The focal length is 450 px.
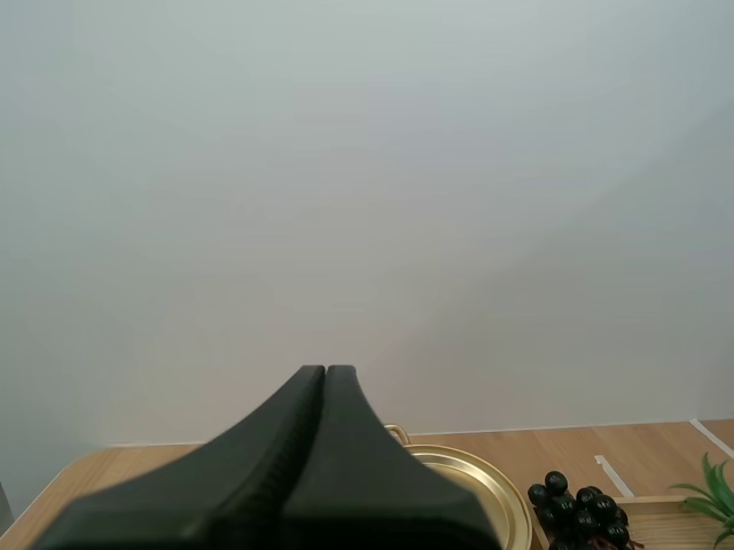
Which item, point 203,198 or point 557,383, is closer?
point 203,198

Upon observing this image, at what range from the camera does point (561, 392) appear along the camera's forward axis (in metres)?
0.587

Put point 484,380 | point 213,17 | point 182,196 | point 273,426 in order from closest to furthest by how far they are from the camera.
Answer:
1. point 273,426
2. point 213,17
3. point 182,196
4. point 484,380

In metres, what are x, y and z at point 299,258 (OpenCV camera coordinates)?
(-0.087, -0.016, 0.516)

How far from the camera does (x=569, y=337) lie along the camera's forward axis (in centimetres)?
56.3

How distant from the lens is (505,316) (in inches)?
21.67

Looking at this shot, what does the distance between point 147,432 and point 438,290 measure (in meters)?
0.422

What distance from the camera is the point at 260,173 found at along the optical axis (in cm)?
48.4

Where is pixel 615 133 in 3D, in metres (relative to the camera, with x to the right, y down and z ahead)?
(0.264, -0.153, 0.486)

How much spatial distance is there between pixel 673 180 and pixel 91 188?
65.2 centimetres

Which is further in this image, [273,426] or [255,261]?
[255,261]

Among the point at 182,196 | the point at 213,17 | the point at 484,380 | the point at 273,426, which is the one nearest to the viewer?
the point at 273,426

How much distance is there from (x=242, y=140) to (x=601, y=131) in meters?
0.389

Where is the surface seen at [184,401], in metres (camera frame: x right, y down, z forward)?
(-0.245, 0.167, 0.568)

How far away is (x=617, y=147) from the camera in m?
0.491

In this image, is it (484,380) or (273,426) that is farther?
(484,380)

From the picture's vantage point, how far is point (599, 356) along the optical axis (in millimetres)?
573

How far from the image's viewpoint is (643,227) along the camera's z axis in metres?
0.521

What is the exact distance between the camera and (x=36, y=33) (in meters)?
0.433

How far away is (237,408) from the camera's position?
0.574 metres

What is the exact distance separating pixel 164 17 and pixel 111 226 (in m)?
0.226

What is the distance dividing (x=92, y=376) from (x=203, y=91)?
14.84 inches

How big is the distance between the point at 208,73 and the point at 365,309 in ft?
1.009
